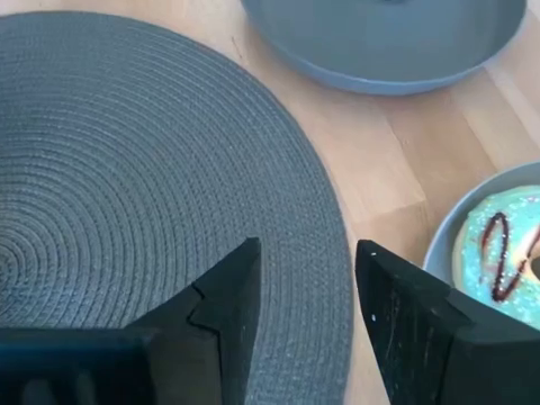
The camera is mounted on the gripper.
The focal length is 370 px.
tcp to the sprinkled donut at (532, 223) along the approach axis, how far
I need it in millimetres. About 52 mm, forward only.
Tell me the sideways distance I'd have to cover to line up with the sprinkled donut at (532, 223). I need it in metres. Looks like 0.102 m to the right.
